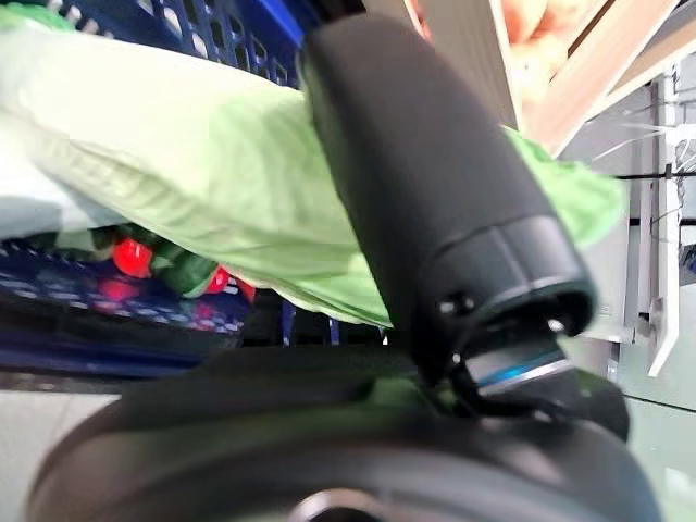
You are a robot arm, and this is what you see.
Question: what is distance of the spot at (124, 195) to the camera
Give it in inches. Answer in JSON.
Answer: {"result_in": 5.3}

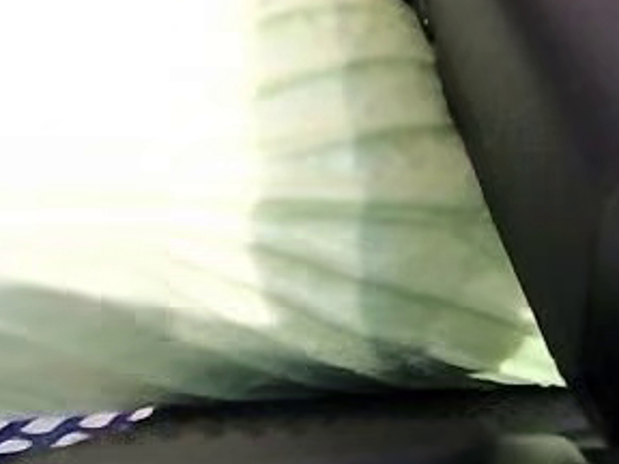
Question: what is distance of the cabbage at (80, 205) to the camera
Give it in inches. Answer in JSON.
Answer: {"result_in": 3.6}

